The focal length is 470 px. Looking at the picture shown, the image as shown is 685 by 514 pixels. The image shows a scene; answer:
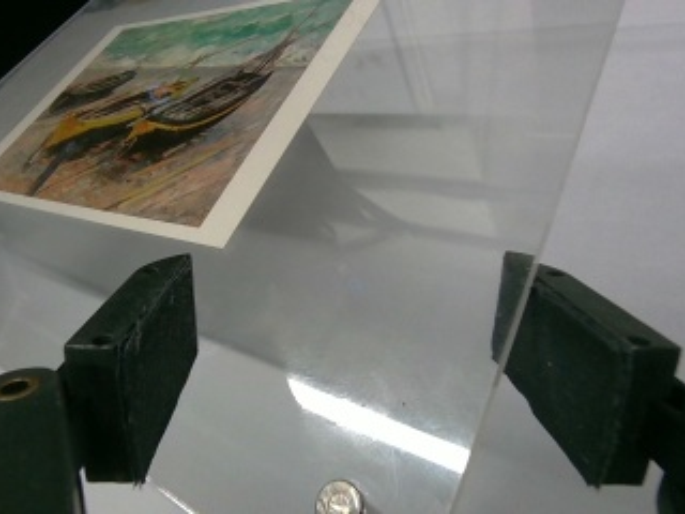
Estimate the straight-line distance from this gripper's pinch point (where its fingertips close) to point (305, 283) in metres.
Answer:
0.072

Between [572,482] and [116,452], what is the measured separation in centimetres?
10.9

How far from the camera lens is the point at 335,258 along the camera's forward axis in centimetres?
18.6

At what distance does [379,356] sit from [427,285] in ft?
0.101

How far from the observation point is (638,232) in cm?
15.4

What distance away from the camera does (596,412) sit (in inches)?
2.92

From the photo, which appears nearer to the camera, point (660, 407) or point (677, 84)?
point (660, 407)

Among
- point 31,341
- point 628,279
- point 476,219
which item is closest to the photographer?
point 628,279

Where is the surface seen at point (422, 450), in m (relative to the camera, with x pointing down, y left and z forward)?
(0.049, -0.020, 0.119)

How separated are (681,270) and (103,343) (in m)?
0.156

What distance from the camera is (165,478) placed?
158 mm

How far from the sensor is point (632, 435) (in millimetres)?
71

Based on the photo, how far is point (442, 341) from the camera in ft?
0.478

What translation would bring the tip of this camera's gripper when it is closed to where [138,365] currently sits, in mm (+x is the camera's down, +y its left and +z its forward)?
(10, 32, -43)

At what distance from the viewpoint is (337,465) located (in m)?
0.138

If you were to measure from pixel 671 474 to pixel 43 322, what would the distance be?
25.4 cm

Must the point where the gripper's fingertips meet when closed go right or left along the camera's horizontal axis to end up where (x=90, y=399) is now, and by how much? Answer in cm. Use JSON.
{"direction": "left", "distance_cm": 3.7}

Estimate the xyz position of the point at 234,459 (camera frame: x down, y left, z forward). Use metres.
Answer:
(0.068, 0.037, 0.154)

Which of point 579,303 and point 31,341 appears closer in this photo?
point 579,303

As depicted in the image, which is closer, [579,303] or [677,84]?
[579,303]

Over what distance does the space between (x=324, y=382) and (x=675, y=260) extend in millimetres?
114

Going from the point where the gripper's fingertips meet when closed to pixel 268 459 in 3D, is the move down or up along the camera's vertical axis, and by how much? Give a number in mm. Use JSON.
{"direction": "down", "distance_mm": 60}

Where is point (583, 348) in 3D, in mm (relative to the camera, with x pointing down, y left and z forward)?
(15, -38, 77)

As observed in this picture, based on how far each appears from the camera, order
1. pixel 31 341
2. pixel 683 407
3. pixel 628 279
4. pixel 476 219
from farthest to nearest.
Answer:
pixel 31 341, pixel 476 219, pixel 628 279, pixel 683 407

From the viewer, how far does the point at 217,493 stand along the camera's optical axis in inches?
5.90

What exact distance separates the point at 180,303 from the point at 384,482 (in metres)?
0.070

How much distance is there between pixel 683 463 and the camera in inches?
2.57
